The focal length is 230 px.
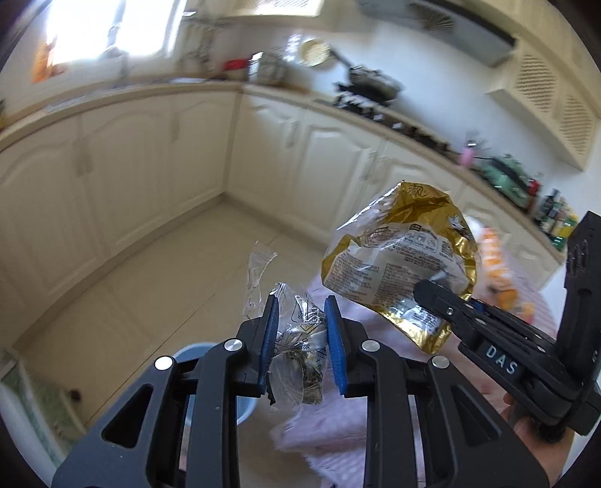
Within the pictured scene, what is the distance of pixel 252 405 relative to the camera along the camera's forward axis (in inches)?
17.80

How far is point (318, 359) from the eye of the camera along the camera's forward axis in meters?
0.102

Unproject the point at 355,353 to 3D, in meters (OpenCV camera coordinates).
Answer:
(0.020, 0.040, 0.077)

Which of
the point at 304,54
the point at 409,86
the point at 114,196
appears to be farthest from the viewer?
the point at 304,54

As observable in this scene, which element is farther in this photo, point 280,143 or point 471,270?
point 280,143

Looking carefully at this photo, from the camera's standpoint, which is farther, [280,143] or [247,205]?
[247,205]

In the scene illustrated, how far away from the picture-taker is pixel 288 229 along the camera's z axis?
1353 mm

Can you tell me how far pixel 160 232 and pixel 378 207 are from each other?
1.207 meters

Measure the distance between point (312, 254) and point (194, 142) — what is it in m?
0.876

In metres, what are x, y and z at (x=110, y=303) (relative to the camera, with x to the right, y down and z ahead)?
(-0.811, 0.254, 0.723)

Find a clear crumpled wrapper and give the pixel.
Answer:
[297,342]

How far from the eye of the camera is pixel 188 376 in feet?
0.205

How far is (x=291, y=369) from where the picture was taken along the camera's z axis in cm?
10.0

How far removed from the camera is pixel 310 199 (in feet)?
3.883

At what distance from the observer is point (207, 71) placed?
1230 mm

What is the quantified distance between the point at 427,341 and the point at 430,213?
10.5cm

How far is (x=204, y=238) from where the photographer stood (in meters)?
1.183

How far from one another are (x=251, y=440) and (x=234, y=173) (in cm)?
134.7
